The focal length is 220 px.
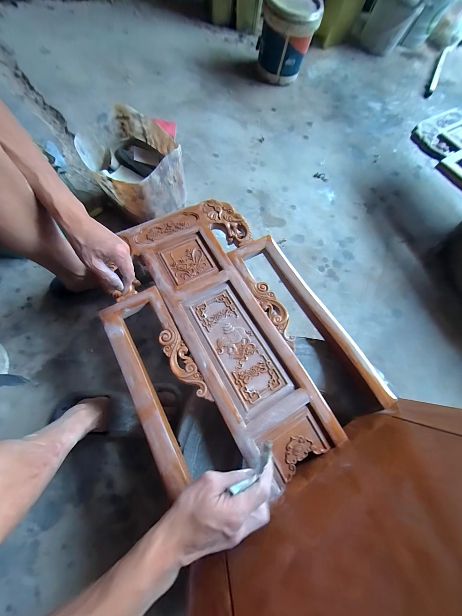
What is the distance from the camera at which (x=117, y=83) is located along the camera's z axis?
2.544 ft

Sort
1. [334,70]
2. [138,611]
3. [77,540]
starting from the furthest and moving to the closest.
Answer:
[334,70], [77,540], [138,611]

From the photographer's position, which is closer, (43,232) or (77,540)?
(43,232)

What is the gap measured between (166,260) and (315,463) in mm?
491

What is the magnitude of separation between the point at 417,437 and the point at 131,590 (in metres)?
0.389

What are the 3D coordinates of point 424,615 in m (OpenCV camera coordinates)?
(0.148, 0.235, 0.165)

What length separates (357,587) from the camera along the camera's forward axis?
0.199 metres

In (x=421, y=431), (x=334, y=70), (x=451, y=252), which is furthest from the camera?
(x=334, y=70)

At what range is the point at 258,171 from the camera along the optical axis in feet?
2.504

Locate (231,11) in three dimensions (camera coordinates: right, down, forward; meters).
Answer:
(0.001, -1.554, 1.129)

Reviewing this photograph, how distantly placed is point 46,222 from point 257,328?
41.5 cm

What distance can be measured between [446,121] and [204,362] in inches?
43.53

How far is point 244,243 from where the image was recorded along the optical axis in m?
0.526

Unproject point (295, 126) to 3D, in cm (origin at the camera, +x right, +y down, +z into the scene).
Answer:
(24.8, -69.8, 83.1)

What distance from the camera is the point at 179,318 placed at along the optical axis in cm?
44.8

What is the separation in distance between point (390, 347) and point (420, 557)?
585 millimetres

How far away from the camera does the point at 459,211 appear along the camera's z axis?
32.97 inches

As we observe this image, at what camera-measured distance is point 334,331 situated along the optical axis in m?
0.447

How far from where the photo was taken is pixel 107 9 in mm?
893

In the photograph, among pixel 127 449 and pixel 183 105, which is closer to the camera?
pixel 127 449

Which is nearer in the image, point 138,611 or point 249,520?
point 138,611

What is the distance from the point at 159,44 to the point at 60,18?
0.404 metres

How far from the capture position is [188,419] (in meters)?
0.403
